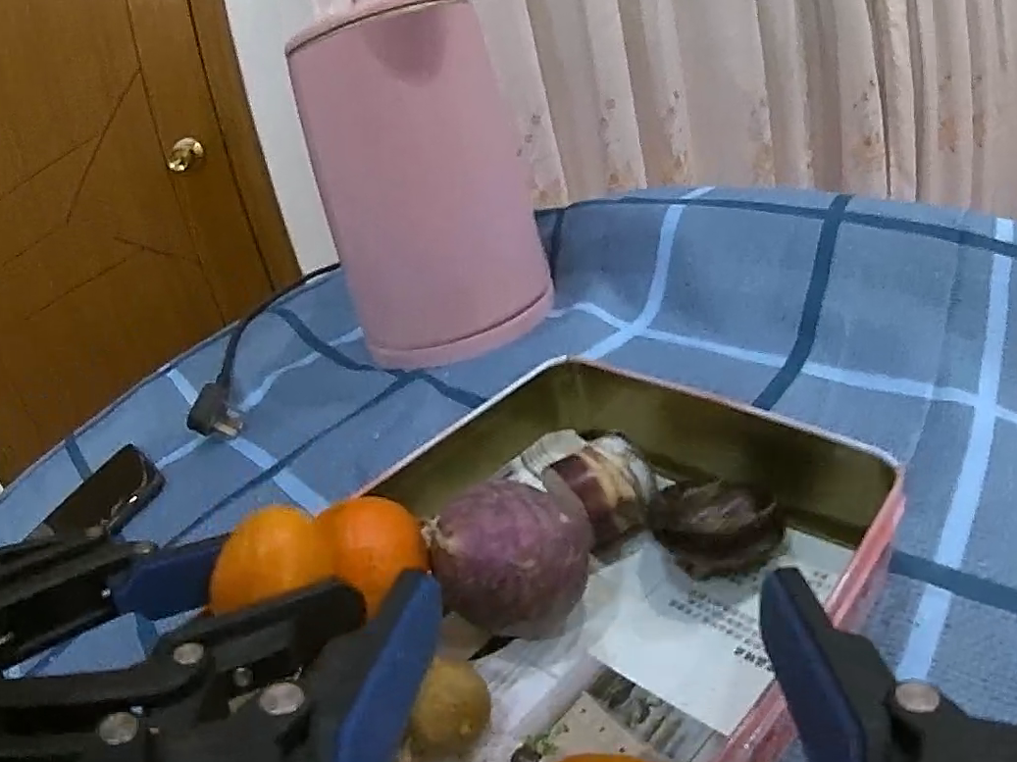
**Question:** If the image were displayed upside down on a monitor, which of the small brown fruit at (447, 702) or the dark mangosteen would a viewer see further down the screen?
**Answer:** the dark mangosteen

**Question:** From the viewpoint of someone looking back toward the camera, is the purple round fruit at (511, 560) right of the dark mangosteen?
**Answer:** yes

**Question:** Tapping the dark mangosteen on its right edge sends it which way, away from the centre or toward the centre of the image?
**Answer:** toward the centre

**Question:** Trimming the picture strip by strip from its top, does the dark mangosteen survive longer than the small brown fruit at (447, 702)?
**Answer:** no

